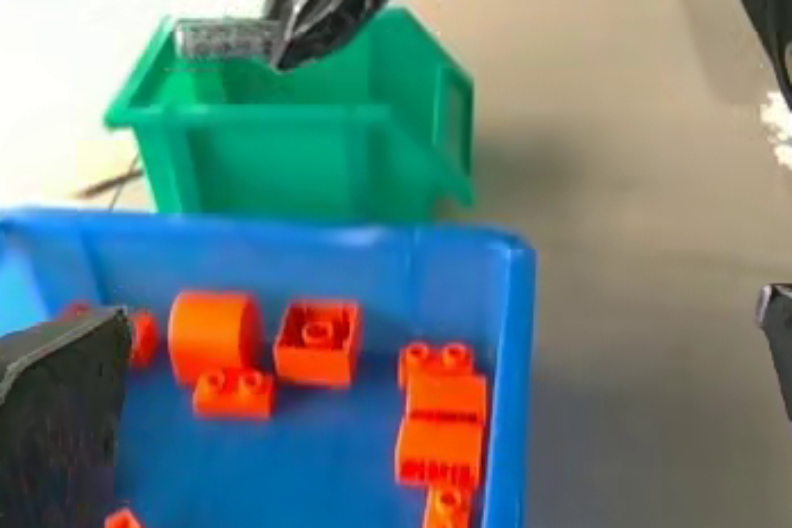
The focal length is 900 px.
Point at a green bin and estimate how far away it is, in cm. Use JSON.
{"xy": [355, 137], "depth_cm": 37.2}
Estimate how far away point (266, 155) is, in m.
0.39
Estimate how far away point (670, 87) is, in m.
0.51
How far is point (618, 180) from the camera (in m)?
0.45
